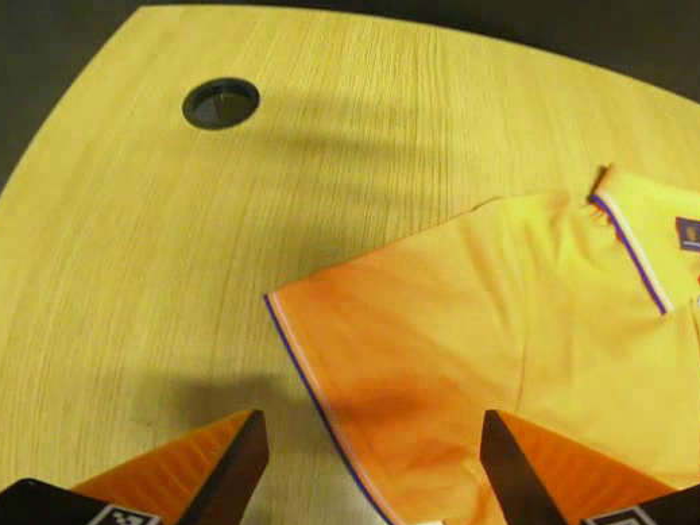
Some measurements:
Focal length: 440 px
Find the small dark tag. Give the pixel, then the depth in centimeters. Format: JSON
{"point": [693, 234], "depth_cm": 26.0}
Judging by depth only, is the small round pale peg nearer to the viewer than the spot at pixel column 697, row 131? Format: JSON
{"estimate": null}
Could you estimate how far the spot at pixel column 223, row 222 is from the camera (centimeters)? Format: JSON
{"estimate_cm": 24.6}
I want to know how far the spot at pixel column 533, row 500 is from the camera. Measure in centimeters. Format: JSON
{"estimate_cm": 9.2}
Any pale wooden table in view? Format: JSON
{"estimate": true}
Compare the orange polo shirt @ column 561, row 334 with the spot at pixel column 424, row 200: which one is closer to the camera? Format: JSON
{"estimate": "orange polo shirt @ column 561, row 334"}
